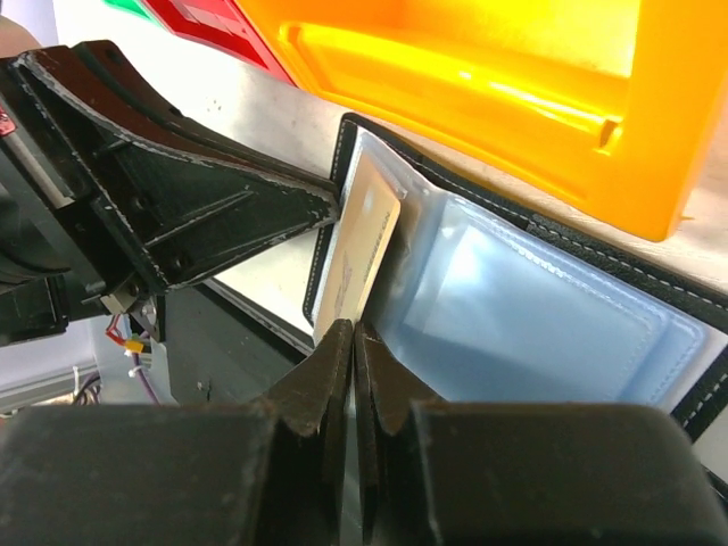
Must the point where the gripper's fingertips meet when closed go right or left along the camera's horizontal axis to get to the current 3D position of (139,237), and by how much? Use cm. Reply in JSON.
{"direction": "left", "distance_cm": 8.6}

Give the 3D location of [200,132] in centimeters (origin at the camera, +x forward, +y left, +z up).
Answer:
(18.6, 6.7, 5.8)

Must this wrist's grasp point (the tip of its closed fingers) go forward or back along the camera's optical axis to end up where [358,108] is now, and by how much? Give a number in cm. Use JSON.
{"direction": "back", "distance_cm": 1.9}

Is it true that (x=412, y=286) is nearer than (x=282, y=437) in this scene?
No

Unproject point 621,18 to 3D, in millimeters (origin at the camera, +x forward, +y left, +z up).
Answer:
(104, -61, 60)

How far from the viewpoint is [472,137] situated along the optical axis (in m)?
0.10

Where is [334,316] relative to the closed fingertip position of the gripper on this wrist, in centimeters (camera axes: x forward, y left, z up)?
(2.4, 0.7, 0.1)

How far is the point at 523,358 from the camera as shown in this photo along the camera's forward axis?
13.4 cm

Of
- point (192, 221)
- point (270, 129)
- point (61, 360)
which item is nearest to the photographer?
point (192, 221)

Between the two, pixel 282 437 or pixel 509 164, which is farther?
pixel 509 164

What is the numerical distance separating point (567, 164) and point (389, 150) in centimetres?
8.4

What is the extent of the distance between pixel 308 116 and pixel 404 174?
0.250ft

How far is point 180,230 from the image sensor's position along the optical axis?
0.18 metres

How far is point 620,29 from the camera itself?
0.344 ft

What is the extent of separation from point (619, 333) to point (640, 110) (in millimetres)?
71

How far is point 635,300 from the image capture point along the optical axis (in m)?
0.11

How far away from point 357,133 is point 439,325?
83 millimetres

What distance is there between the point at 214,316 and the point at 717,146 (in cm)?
30.7

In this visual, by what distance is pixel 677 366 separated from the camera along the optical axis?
4.22 inches

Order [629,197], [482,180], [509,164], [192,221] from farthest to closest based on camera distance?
1. [192,221]
2. [482,180]
3. [509,164]
4. [629,197]

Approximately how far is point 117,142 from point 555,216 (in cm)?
15.7

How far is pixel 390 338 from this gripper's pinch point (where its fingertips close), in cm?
2.7

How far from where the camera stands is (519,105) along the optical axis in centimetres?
8.4

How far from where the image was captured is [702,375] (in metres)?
0.10

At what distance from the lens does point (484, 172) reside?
140mm

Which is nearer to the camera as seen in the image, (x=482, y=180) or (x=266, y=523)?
(x=266, y=523)

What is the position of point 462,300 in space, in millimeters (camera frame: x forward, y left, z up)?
(145, -33, -10)
